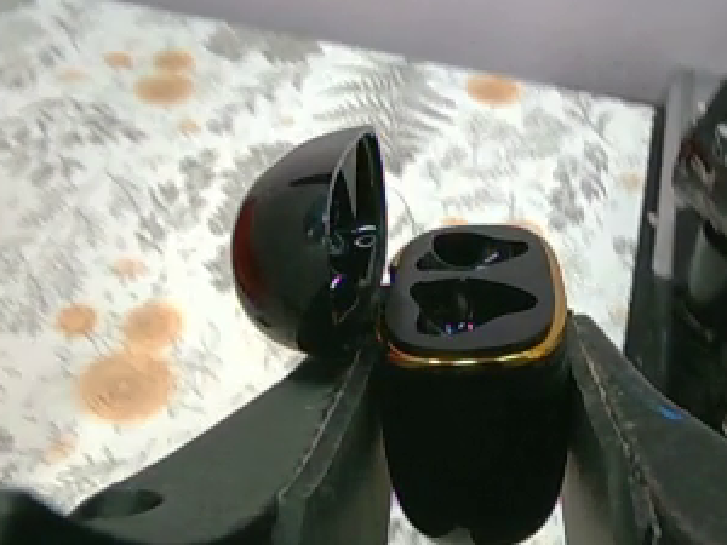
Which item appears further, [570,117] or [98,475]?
[570,117]

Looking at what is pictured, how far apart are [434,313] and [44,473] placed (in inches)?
14.10

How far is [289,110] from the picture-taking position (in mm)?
679

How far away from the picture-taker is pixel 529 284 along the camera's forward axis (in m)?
0.128

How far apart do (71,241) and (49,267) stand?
2.4cm

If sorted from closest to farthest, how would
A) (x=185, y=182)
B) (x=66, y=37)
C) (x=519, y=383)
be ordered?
(x=519, y=383) → (x=185, y=182) → (x=66, y=37)

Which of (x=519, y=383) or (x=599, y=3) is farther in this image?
(x=599, y=3)

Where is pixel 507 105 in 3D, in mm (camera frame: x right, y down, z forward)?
(108, -124, 695)

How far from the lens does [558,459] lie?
0.284ft

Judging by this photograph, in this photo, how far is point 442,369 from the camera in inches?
4.58

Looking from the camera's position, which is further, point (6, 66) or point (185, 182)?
point (6, 66)

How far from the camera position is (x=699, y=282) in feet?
1.608

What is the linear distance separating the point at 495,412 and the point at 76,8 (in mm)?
745

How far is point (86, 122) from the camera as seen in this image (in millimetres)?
657

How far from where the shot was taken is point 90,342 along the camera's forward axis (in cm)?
50.3

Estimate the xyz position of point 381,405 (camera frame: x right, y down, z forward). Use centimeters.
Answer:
(0.2, 1.4, 10.3)

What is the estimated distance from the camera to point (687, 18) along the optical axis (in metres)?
0.697

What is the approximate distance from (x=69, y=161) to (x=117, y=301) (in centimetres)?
13.9

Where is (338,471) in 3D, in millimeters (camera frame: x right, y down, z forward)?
(-2, 17, 86)

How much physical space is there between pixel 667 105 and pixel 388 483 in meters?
0.686

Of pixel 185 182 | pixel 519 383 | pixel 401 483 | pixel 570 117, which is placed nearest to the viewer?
pixel 401 483

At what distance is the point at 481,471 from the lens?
124 mm

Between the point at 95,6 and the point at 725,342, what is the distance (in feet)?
1.854
